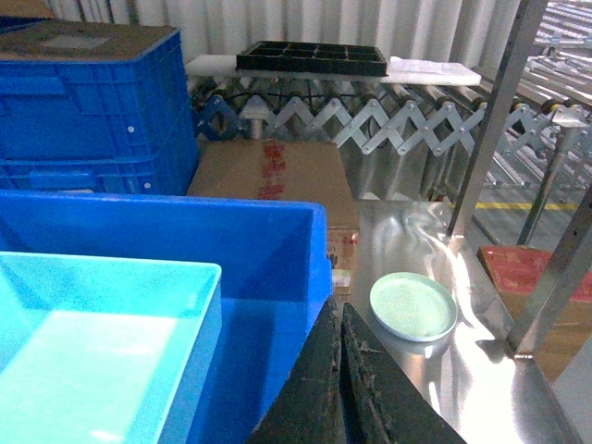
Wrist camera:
- closer to viewer the pale green plate at (412, 306) vs the surface at (499, 400): The surface at (499, 400)
- the surface at (552, 414) camera depth: 61.0cm
- closest between the surface at (408, 400) and the surface at (323, 257): The surface at (408, 400)
- the surface at (62, 260) → the pale green plate at (412, 306) length: 65.3cm
- depth of the surface at (277, 191): 85.6cm
- the surface at (67, 350) depth value: 48.5cm
